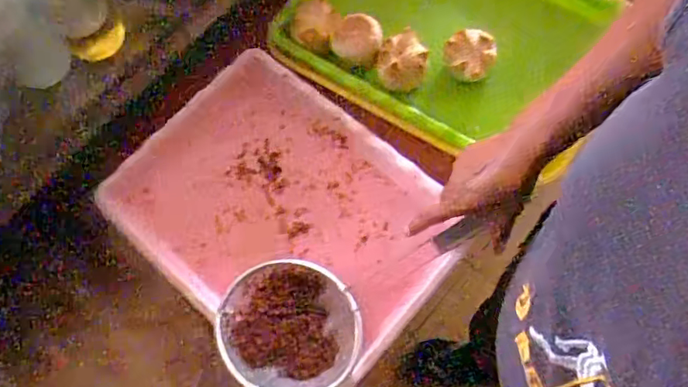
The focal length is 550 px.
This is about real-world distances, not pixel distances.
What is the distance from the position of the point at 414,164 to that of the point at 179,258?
0.290m

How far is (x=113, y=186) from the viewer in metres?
0.645

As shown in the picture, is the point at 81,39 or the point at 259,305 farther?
the point at 81,39

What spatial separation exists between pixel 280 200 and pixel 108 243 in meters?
0.199

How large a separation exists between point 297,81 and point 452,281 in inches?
11.97

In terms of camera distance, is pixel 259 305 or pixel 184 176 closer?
pixel 259 305

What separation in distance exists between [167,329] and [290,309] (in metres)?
0.147

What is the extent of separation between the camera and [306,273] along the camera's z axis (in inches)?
24.22

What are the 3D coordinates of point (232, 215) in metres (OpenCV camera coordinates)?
(-0.133, 0.026, 0.657)

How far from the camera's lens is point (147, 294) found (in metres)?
0.622

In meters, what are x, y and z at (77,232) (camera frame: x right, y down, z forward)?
(-0.294, 0.043, 0.610)

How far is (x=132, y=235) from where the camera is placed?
2.086 ft

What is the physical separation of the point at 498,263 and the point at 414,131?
18.2 centimetres

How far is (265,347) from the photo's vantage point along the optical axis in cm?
56.8

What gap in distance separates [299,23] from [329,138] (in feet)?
0.504

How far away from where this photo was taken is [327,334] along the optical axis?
1.915 ft

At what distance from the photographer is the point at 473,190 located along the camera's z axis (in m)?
0.537

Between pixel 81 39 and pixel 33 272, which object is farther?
pixel 81 39

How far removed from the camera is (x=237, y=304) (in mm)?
584

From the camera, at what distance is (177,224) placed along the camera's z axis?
0.651 meters

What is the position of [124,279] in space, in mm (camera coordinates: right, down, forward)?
(-247, 97, 620)

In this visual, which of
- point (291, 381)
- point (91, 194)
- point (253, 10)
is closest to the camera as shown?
point (291, 381)

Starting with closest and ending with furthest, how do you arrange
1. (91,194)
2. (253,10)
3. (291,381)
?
(291,381) → (91,194) → (253,10)
